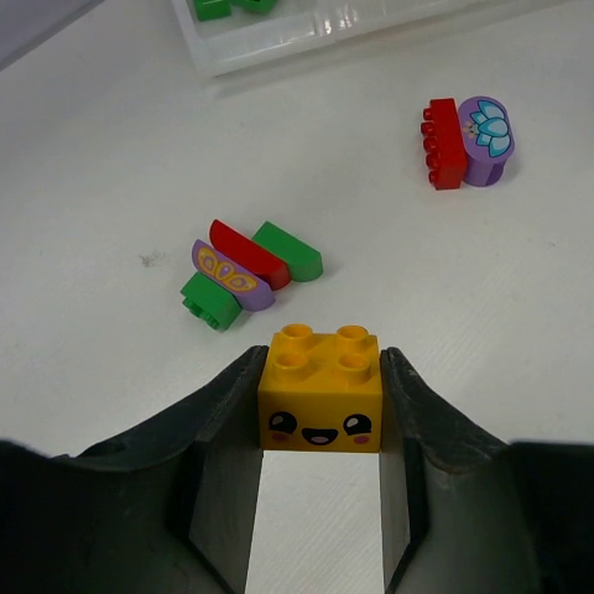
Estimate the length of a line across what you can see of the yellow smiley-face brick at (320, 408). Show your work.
Actual size ≈ 3.2 cm
Opposite edges: (319, 451), (322, 335)
Size in the image = sqrt((322 - 319)^2 + (451 - 335)^2) = 116 px
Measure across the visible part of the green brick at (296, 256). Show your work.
Actual size ≈ 5.2 cm
Opposite edges: (264, 225), (317, 276)
Size in the image = sqrt((317 - 264)^2 + (276 - 225)^2) = 74 px
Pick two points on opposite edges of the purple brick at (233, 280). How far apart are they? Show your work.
Actual size ≈ 6.5 cm
Opposite edges: (192, 252), (269, 305)
Size in the image = sqrt((269 - 192)^2 + (305 - 252)^2) = 93 px
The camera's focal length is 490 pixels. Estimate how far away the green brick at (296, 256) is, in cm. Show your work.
Depth = focal length * actual size / size in the image = 490 * 5.2 / 74 = 34.4 cm
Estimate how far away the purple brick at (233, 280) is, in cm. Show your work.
Depth = focal length * actual size / size in the image = 490 * 6.5 / 93 = 34.2 cm
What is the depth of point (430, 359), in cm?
33.4
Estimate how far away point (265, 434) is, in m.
0.124
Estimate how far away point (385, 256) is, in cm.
36.2
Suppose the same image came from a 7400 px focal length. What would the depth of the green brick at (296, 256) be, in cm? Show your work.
Depth = focal length * actual size / size in the image = 7400 * 5.2 / 74 = 520.0 cm
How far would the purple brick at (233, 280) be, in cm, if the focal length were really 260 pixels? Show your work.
Depth = focal length * actual size / size in the image = 260 * 6.5 / 93 = 18.2 cm
